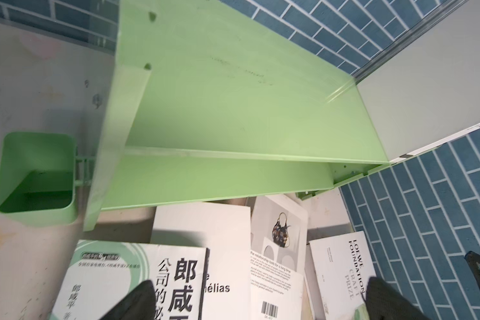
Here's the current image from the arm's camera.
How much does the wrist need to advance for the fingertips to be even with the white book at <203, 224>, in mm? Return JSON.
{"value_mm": 244}
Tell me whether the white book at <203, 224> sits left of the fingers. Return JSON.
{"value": true}
